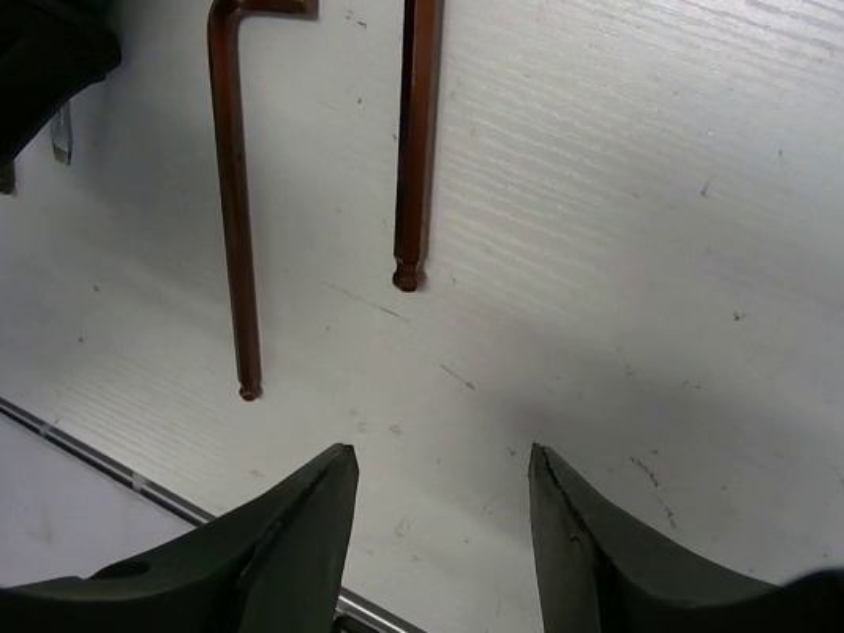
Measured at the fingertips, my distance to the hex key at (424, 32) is 0.130 metres.
